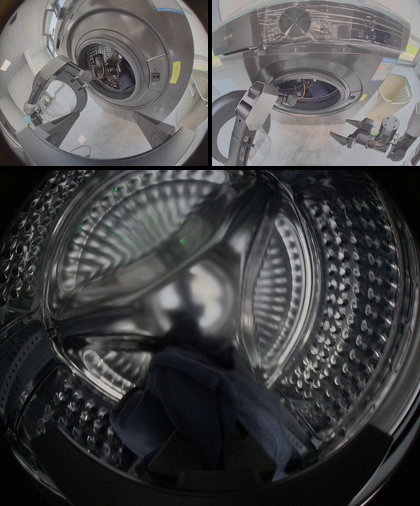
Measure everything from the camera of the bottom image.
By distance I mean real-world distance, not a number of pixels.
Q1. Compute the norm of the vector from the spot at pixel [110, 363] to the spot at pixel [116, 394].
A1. Measured in 3D, the distance from the spot at pixel [110, 363] to the spot at pixel [116, 394] is 3.3 inches.

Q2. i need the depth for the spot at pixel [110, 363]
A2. The spot at pixel [110, 363] sits 5.7 inches from the camera.

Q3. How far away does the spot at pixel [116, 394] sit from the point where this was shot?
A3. From the viewpoint of this photo, the spot at pixel [116, 394] is 6.8 inches away.

